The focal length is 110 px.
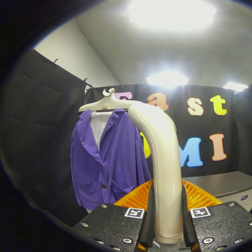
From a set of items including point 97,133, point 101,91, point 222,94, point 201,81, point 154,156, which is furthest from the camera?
point 201,81

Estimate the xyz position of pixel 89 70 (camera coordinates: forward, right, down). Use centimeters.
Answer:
(224.0, -97.0, -139.8)

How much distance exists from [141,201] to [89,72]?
2.78 metres

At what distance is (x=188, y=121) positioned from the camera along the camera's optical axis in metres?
0.97

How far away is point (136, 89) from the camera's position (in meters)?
1.23

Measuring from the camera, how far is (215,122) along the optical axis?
864 millimetres

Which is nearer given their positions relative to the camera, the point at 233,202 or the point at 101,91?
the point at 233,202

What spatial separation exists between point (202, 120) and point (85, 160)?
3.444 ft

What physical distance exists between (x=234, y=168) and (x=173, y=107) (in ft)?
3.22

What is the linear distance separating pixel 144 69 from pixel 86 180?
10.477 feet

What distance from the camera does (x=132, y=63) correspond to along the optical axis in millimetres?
2711

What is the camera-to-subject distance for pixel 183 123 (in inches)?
38.46

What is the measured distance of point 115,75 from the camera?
3339 mm

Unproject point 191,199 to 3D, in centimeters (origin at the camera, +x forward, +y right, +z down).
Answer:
(7.1, 5.2, 7.9)

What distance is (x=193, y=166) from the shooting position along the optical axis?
0.83m

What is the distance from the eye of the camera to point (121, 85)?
4.208 ft

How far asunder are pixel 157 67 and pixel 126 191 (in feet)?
10.33

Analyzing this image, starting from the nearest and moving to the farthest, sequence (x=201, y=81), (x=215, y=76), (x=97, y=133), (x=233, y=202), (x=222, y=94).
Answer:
(x=233, y=202)
(x=97, y=133)
(x=222, y=94)
(x=215, y=76)
(x=201, y=81)

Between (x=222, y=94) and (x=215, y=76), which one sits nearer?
(x=222, y=94)

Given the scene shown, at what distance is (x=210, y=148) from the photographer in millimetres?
820

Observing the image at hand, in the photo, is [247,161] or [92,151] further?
[247,161]

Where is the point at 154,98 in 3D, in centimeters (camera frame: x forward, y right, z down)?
(115.2, 27.8, -33.3)

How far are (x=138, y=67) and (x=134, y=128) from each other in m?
2.98
